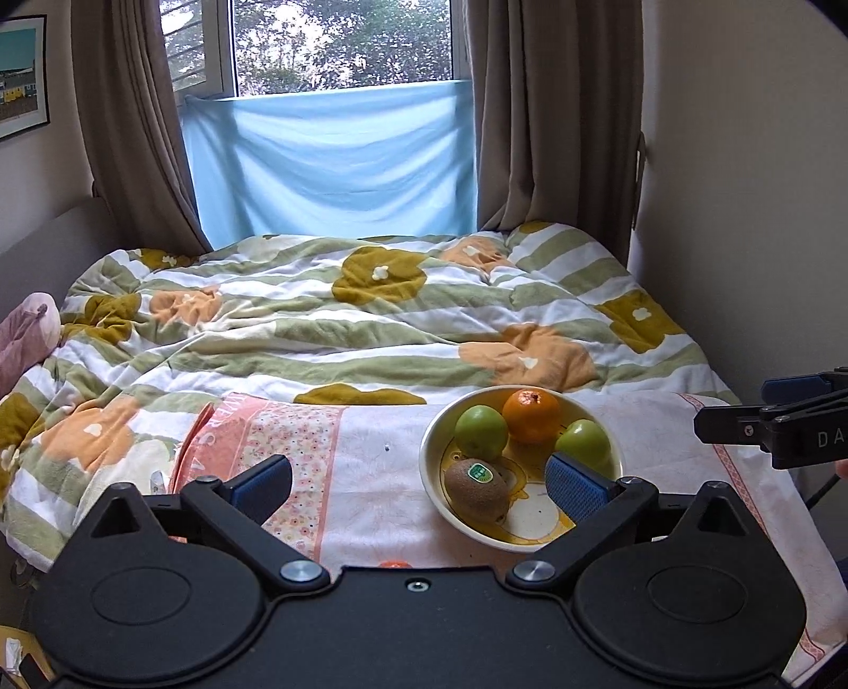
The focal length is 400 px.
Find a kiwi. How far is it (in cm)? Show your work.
Location: (476, 488)
Opposite edges: (452, 508), (500, 475)
Size in pixels = sqrt((500 - 452)**2 + (508 - 475)**2) = 58 px
True size ~ 5.0 cm
Depth = focal length * true size / size in pixels = 400 * 5.0 / 58 = 34.5 cm
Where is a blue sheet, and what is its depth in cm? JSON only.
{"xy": [335, 165], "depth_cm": 137.3}
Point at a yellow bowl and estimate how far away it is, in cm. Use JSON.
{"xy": [432, 477], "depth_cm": 35.1}
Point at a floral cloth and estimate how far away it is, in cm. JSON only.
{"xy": [371, 477], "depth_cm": 38.5}
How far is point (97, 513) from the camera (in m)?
0.067
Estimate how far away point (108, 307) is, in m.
0.905
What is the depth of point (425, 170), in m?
1.406
